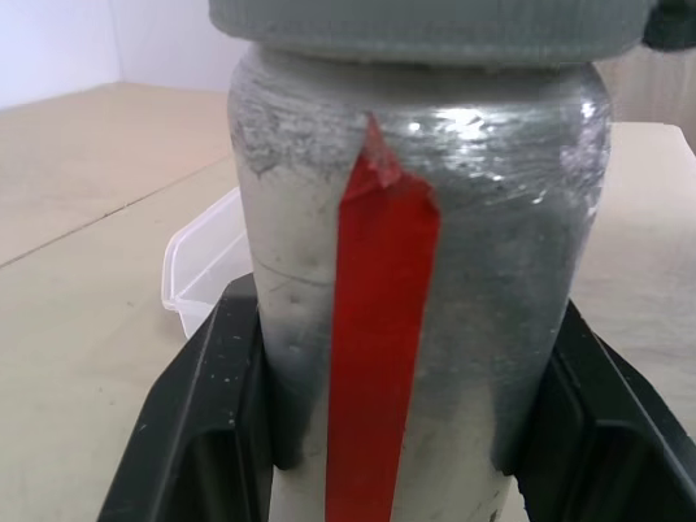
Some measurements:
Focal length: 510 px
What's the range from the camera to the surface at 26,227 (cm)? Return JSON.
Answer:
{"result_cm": 33.0}
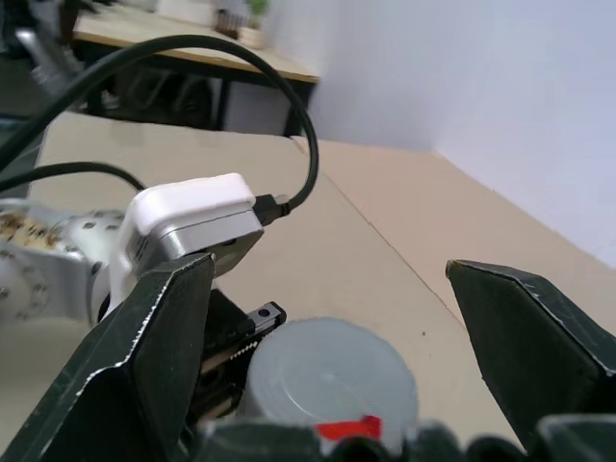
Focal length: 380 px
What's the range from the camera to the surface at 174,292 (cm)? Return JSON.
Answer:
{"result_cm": 7.3}
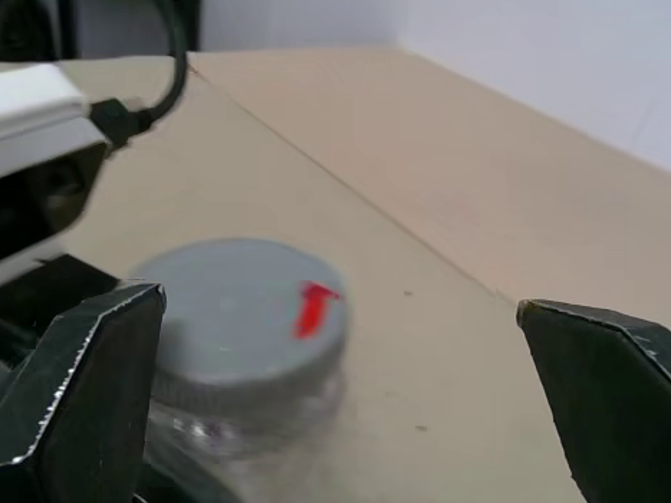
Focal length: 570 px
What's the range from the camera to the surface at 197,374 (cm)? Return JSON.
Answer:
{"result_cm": 10.5}
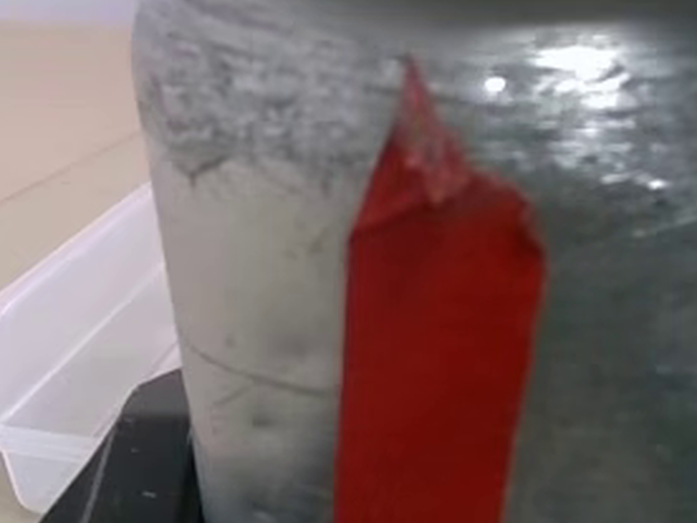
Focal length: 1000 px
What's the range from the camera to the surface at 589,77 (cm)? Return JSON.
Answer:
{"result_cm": 5.4}
